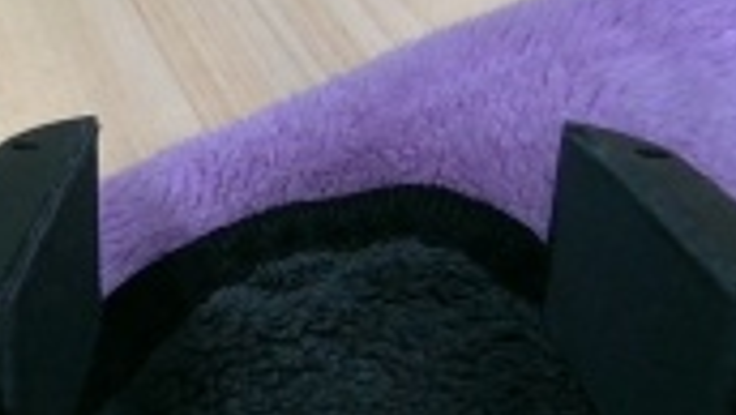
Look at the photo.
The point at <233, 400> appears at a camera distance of 88 millimetres.
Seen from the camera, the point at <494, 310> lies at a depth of 95 millimetres.
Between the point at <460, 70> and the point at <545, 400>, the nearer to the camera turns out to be the point at <545, 400>.
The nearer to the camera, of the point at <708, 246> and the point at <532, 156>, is the point at <708, 246>.
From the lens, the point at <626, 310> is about 82 millimetres away.
